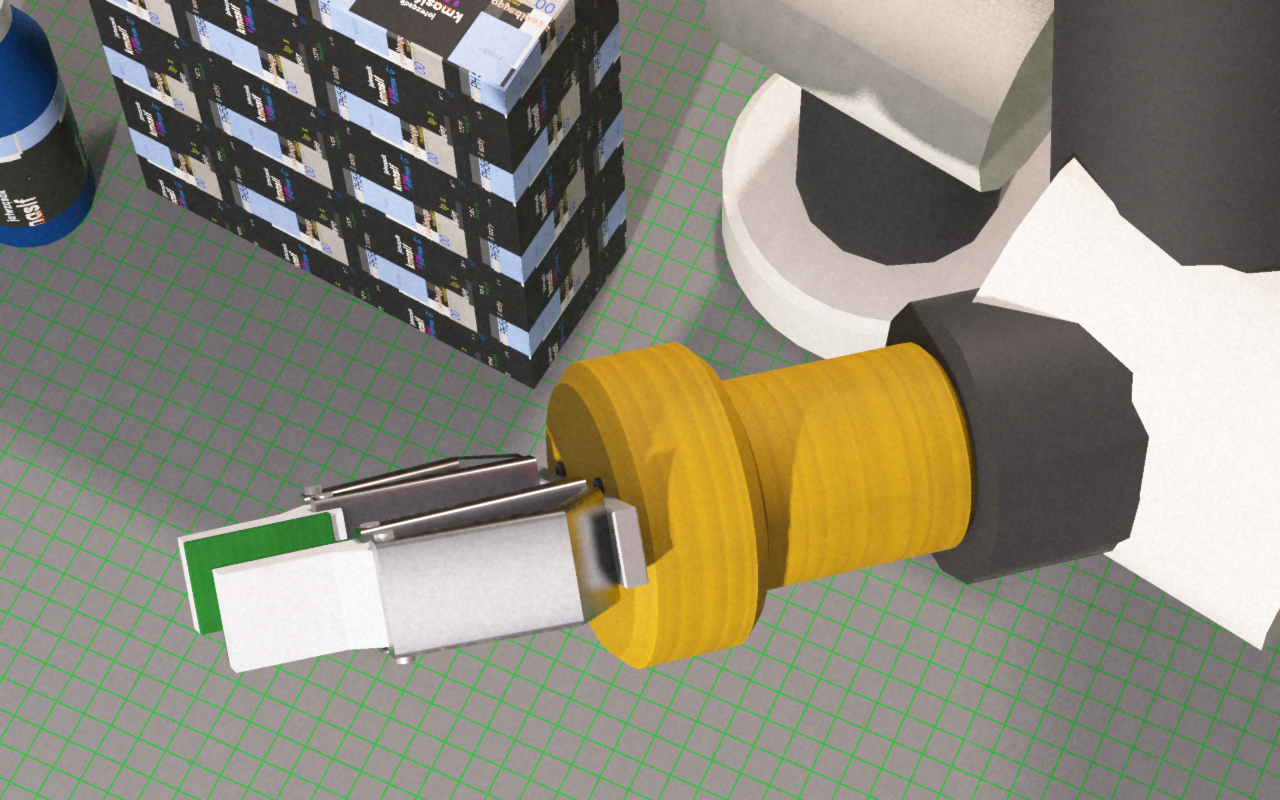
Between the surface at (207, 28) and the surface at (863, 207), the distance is 8.9 in.
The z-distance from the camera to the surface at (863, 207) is 41.2 in.
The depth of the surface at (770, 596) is 41.7 in.
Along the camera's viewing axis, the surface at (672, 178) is 44.5 in out.
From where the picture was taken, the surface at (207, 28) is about 39.0 in away.
